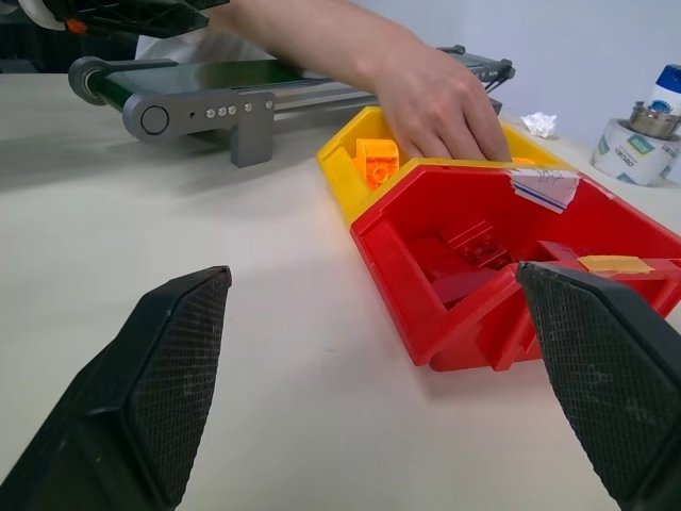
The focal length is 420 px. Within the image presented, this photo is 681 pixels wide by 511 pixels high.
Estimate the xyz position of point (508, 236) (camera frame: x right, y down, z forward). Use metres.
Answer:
(0.123, -0.013, 0.304)

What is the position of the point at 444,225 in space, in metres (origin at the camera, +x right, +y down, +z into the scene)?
(0.072, -0.020, 0.285)

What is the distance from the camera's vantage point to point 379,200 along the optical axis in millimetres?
269

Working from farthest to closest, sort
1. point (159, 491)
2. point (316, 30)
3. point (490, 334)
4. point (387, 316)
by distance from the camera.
point (316, 30) > point (387, 316) > point (490, 334) > point (159, 491)

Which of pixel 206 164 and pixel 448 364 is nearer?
pixel 448 364

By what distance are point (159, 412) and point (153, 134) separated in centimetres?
28.8

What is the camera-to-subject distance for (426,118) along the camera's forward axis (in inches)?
12.43

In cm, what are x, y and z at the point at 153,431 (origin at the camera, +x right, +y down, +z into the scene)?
(-2.7, 2.6, 6.2)

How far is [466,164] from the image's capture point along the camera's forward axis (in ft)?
0.876

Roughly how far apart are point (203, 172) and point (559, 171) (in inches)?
11.05

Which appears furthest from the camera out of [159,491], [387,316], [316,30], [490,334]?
[316,30]

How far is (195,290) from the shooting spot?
0.081 metres

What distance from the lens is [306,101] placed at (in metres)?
0.423

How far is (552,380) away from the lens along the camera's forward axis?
8.9cm

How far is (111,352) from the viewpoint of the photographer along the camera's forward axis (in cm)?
6.4

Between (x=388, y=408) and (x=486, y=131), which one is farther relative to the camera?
(x=486, y=131)

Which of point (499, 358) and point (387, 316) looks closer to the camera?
point (499, 358)

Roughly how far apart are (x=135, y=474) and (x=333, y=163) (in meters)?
0.306

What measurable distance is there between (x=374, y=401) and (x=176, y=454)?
0.499ft

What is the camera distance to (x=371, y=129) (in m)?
0.357

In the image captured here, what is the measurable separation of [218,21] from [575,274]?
1.396ft

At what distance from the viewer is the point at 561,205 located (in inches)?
11.70

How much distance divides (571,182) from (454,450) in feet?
0.655
